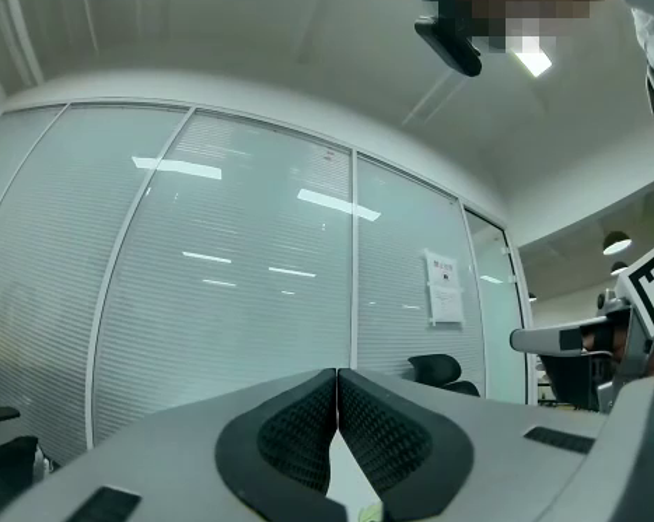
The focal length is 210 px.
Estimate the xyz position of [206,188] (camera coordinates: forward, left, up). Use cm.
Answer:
(102.8, 64.7, 39.2)

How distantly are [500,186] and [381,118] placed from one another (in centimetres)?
221.8

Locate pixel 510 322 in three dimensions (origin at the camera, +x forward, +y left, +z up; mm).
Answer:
(1693, -1884, -630)

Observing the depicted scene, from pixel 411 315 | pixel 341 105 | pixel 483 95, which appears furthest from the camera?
pixel 483 95

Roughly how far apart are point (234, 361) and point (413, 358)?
0.872m

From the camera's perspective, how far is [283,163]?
1.259m

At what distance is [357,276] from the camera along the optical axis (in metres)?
1.150

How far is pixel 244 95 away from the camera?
4.480 feet

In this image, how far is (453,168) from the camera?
210.6 centimetres

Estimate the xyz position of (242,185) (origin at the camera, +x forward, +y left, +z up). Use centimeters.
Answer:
(110.8, 46.9, 42.2)

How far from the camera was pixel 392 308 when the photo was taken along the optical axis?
1.168m

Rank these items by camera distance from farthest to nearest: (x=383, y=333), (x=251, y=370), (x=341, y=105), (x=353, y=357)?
1. (x=341, y=105)
2. (x=383, y=333)
3. (x=353, y=357)
4. (x=251, y=370)

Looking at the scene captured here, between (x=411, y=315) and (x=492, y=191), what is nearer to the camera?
(x=411, y=315)

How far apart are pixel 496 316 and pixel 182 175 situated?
2.643 m

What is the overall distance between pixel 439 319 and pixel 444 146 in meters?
2.215

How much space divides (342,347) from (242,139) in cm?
138.4

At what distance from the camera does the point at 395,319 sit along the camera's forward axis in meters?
1.151

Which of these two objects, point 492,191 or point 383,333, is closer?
point 383,333

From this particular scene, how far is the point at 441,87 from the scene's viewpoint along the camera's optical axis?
5.941ft

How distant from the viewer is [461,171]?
7.154 feet

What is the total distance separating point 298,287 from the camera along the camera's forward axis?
3.353 feet

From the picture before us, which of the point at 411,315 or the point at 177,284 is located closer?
the point at 177,284

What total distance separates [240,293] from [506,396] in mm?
2374
